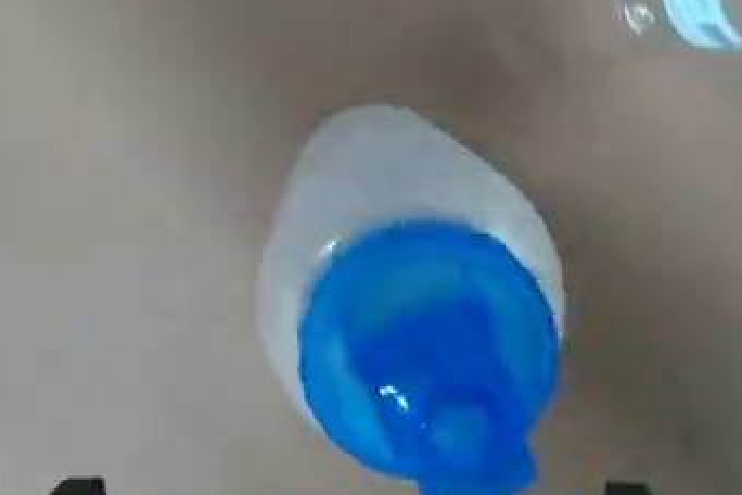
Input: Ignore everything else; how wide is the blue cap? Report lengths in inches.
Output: 2.3 inches
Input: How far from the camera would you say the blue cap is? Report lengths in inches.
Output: 7.4 inches
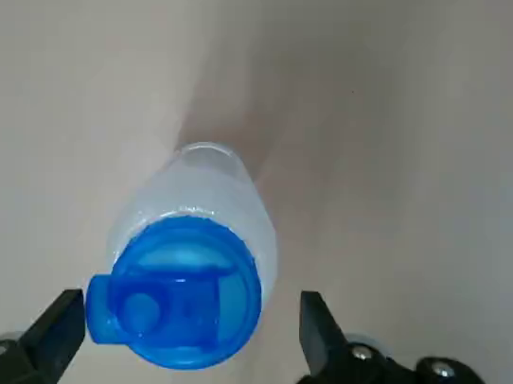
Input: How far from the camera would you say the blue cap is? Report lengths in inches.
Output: 5.3 inches
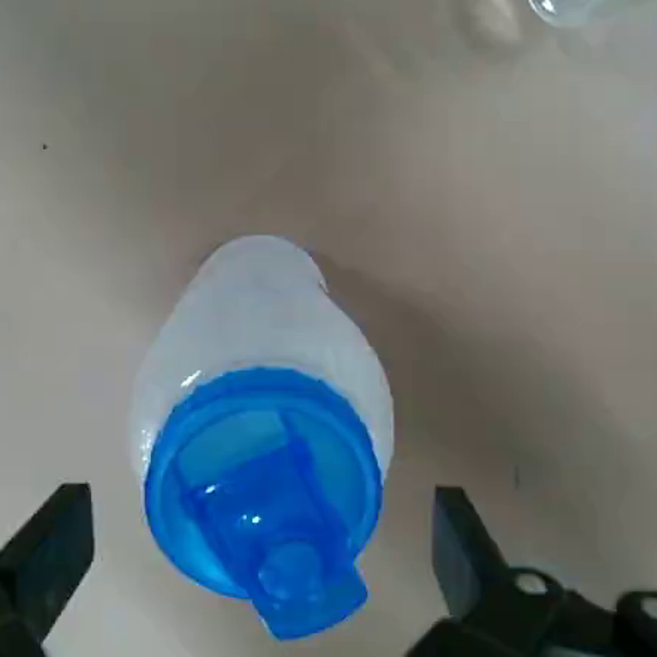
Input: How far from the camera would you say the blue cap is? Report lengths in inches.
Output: 5.5 inches
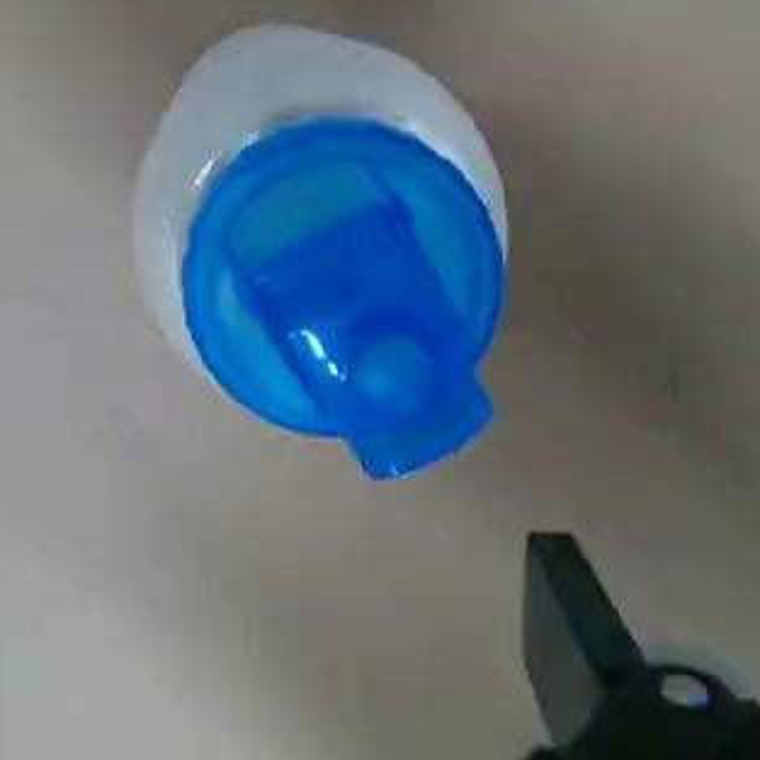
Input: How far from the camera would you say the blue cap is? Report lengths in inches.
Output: 6.7 inches
